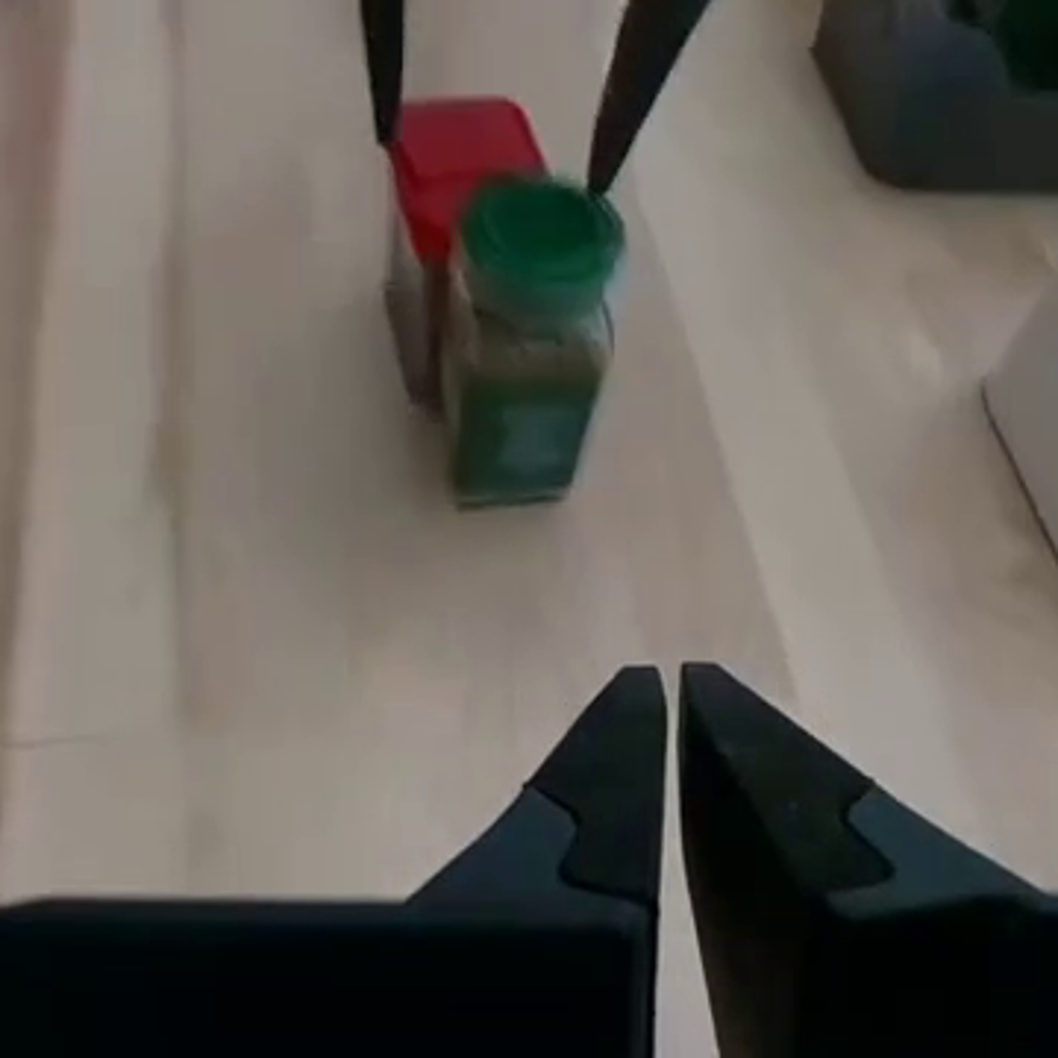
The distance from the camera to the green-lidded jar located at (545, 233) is 24.5cm.
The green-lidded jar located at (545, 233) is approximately 4.6cm in width.
